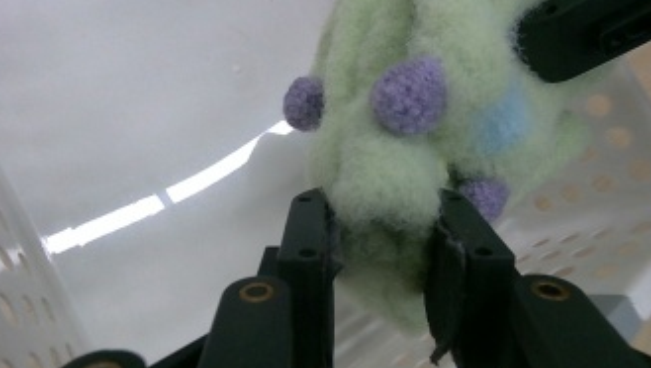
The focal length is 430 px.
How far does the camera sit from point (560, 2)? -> 93 millimetres
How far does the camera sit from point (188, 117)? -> 182 millimetres
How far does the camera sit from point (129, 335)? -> 151 millimetres
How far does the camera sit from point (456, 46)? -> 101 millimetres
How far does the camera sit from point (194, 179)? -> 175 millimetres
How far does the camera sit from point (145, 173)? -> 170 millimetres
